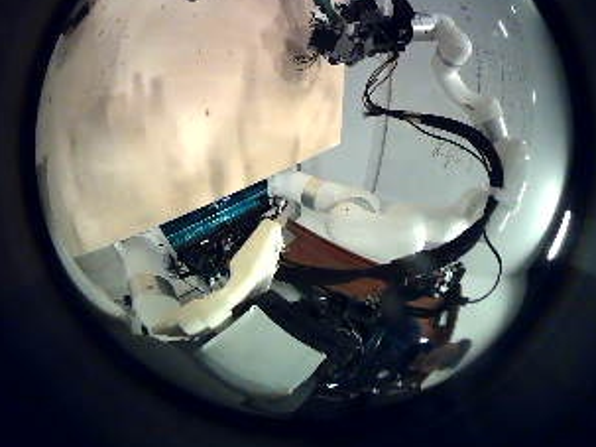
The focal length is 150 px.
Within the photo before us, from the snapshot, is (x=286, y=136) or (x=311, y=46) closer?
(x=311, y=46)

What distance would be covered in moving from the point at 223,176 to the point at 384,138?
1060 mm

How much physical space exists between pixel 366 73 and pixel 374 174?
0.778m

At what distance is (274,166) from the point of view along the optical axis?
1.280 feet

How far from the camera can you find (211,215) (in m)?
0.382

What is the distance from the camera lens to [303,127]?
15.57 inches

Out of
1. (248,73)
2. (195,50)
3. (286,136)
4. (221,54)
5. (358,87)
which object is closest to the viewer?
(195,50)

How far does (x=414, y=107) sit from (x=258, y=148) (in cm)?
101.7

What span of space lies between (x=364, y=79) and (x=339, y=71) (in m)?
0.519

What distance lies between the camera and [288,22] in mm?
126

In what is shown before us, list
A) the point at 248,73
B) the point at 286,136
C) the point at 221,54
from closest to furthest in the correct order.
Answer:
the point at 221,54
the point at 248,73
the point at 286,136

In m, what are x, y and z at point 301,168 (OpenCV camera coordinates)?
(0.040, -0.562, 1.501)

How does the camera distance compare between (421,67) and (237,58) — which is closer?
(237,58)

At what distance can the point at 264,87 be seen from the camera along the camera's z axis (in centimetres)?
22.5

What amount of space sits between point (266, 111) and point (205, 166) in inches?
7.32

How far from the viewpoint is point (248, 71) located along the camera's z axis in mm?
178

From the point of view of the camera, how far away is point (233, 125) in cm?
23.6

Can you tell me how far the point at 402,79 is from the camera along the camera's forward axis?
0.493 meters

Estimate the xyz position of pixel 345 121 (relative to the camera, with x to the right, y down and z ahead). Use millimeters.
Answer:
(377, -749, 919)

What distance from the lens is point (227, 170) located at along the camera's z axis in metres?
0.290

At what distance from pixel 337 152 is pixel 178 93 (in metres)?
1.213

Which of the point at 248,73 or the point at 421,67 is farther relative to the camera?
the point at 421,67

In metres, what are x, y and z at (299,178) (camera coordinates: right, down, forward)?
(0.006, -0.132, 0.438)
